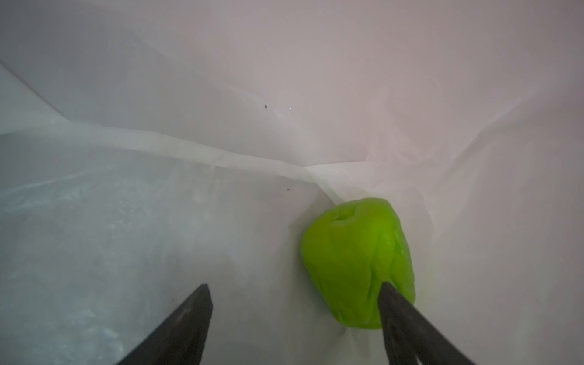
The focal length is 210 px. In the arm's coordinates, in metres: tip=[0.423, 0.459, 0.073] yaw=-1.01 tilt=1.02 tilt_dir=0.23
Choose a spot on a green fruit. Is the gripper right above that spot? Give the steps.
Green fruit: pixel (357, 252)
Spot straight below the gripper: (255, 293)
Error right in the image ≈ 0.045 m
Error up in the image ≈ 0.019 m
Image right, in the arm's axes = (cos(yaw), sin(yaw)) = (cos(-1.01), sin(-1.01)) = (0.532, -0.847)
Image up, in the arm's axes = (-sin(yaw), cos(yaw)) = (0.847, 0.532)
Move = error right * image right + error up * image up = 0.045 * (0.532, -0.847) + 0.019 * (0.847, 0.532) = (0.040, -0.028) m
New position = tip + move = (0.423, 0.459) + (0.040, -0.028) = (0.463, 0.431) m
Length of the move = sqrt(0.040^2 + (-0.028)^2) = 0.049 m
Lined up (within 0.02 m)? 0.049 >= 0.02, so no
